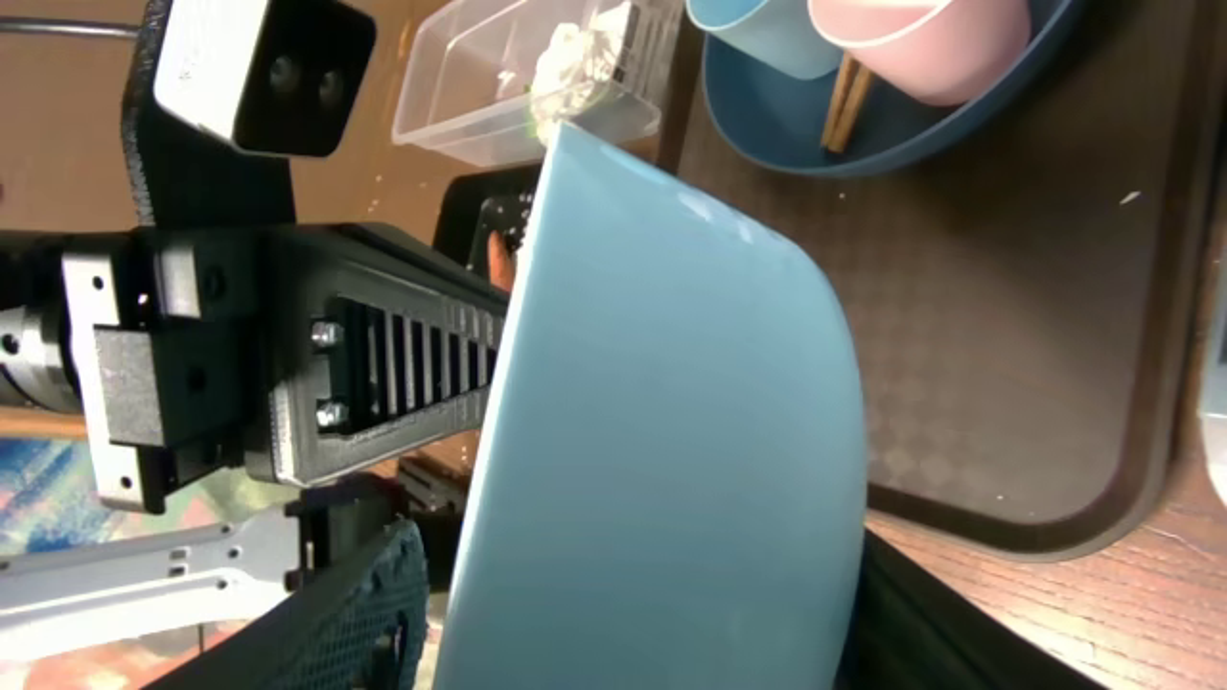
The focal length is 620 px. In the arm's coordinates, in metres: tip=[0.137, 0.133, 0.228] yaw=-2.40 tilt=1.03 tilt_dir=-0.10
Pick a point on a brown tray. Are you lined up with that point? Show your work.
Brown tray: at (1007, 255)
Where the gripper would land if it went straight down: (1044, 538)
Gap right in the image: about 0.002 m
Gap up in the image: about 0.121 m
Image right, in the arm's axes = (cos(yaw), sin(yaw)) = (cos(-2.40), sin(-2.40)) = (-0.737, -0.675)
Image up, in the arm's axes = (-sin(yaw), cos(yaw)) = (0.675, -0.737)
Move = gap right * image right + gap up * image up = 0.002 * (-0.737, -0.675) + 0.121 * (0.675, -0.737) = (0.080, -0.091) m
New position = tip + move = (0.137, 0.133) + (0.080, -0.091) = (0.217, 0.042) m
Length of the move = sqrt(0.080^2 + (-0.091)^2) = 0.121 m
Lined up (within 0.02 m)? 0.121 >= 0.02, so no
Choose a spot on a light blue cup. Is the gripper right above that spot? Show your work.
Light blue cup: at (752, 31)
Where the gripper would land if it went straight down: (1044, 538)
Gap right in the image: about -0.073 m
Gap up in the image: about 0.247 m
Image right, in the arm's axes = (cos(yaw), sin(yaw)) = (cos(-2.40), sin(-2.40)) = (-0.737, -0.675)
Image up, in the arm's axes = (-sin(yaw), cos(yaw)) = (0.675, -0.737)
Move = gap right * image right + gap up * image up = -0.073 * (-0.737, -0.675) + 0.247 * (0.675, -0.737) = (0.221, -0.133) m
New position = tip + move = (0.137, 0.133) + (0.221, -0.133) = (0.358, 0.000) m
Length of the move = sqrt(0.221^2 + (-0.133)^2) = 0.258 m
Lined up (within 0.02 m)? 0.258 >= 0.02, so no
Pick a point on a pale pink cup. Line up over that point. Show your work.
Pale pink cup: at (940, 46)
Where the gripper would land if it went straight down: (1044, 538)
Gap right in the image: about 0.007 m (measured parallel to the ground, though from here the point appears left of the landing spot)
Gap up in the image: about 0.194 m
Image right, in the arm's axes = (cos(yaw), sin(yaw)) = (cos(-2.40), sin(-2.40)) = (-0.737, -0.675)
Image up, in the arm's axes = (-sin(yaw), cos(yaw)) = (0.675, -0.737)
Move = gap right * image right + gap up * image up = 0.007 * (-0.737, -0.675) + 0.194 * (0.675, -0.737) = (0.126, -0.148) m
New position = tip + move = (0.137, 0.133) + (0.126, -0.148) = (0.263, -0.015) m
Length of the move = sqrt(0.126^2 + (-0.148)^2) = 0.194 m
Lined up to begin with (within 0.02 m)? 0.194 >= 0.02, so no
